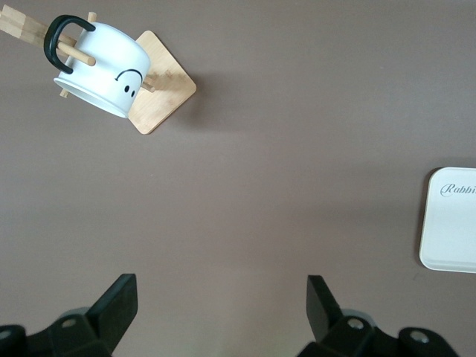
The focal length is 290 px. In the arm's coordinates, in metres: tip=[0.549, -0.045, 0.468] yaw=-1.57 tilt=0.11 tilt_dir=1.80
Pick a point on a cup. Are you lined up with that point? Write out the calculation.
Cup: pixel (108, 85)
Going straight down, the gripper lands at: (258, 185)
Gap right in the picture ≈ -0.160 m
Gap up in the picture ≈ 0.158 m
Picture right, in the arm's axes = (cos(yaw), sin(yaw)) = (cos(-1.57), sin(-1.57)) = (0.001, -1.000)
Picture up, in the arm's axes = (-sin(yaw), cos(yaw)) = (1.000, 0.001)
Move = gap right · picture right + gap up · picture up = -0.160 · (0.001, -1.000) + 0.158 · (1.000, 0.001) = (0.158, 0.160) m
New position = tip + move = (0.549, -0.045) + (0.158, 0.160) = (0.707, 0.115) m
Length of the move = √(0.158² + 0.160²) = 0.225 m
Lined up (within 0.02 m)? 0.225 ≥ 0.02, so no
